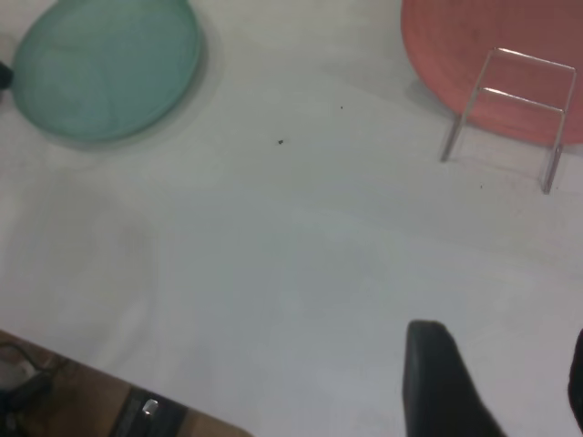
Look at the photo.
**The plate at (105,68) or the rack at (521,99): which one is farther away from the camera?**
The plate.

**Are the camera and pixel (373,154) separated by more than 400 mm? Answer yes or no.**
Yes.

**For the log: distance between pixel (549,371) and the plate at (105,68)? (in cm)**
50.8 cm.

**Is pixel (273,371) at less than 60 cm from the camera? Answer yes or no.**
Yes.

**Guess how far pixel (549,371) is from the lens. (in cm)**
40.3 cm.

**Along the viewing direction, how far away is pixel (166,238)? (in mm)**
505 mm.

